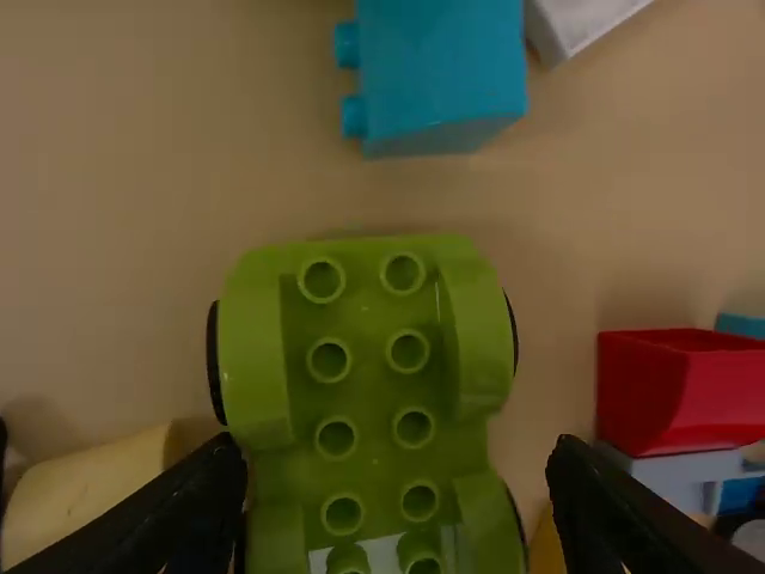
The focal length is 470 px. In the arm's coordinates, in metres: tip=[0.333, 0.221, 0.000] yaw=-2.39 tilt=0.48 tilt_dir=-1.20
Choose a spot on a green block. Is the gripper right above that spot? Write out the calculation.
Green block: at (365, 349)
Where the gripper would land: (395, 460)
Offset right in the image ≈ -0.006 m
Offset up in the image ≈ 0.024 m
Image right, in the arm's axes = (cos(yaw), sin(yaw)) = (cos(-2.39), sin(-2.39)) = (-0.731, -0.683)
Image up, in the arm's axes = (-sin(yaw), cos(yaw)) = (0.683, -0.731)
Move = offset right * image right + offset up * image up = -0.006 * (-0.731, -0.683) + 0.024 * (0.683, -0.731) = (0.021, -0.013) m
Target = tip + move = (0.333, 0.221) + (0.021, -0.013) = (0.354, 0.208) m
Distance to move = sqrt(0.021^2 + (-0.013)^2) = 0.025 m
Lined up (within 0.02 m)? 0.025 >= 0.02, so no
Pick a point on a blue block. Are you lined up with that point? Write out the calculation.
Blue block: at (439, 62)
Where the gripper would land: (395, 460)
Offset right in the image ≈ 0.009 m
Offset up in the image ≈ 0.080 m
Image right, in the arm's axes = (cos(yaw), sin(yaw)) = (cos(-2.39), sin(-2.39)) = (-0.731, -0.683)
Image up, in the arm's axes = (-sin(yaw), cos(yaw)) = (0.683, -0.731)
Move = offset right * image right + offset up * image up = 0.009 * (-0.731, -0.683) + 0.080 * (0.683, -0.731) = (0.048, -0.065) m
Target = tip + move = (0.333, 0.221) + (0.048, -0.065) = (0.381, 0.156) m
Distance to move = sqrt(0.048^2 + (-0.065)^2) = 0.081 m
Lined up (within 0.02 m)? 0.081 >= 0.02, so no
